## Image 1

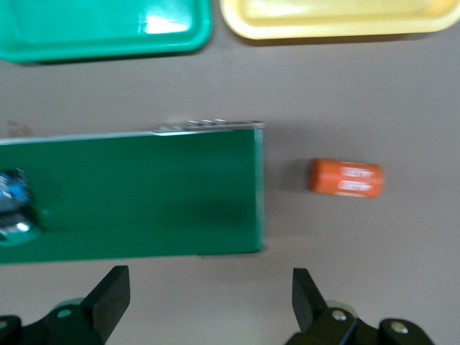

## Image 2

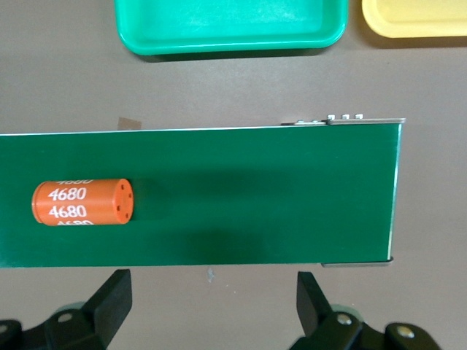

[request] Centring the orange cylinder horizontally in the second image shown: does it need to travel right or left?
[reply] right
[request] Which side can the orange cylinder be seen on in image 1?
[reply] right
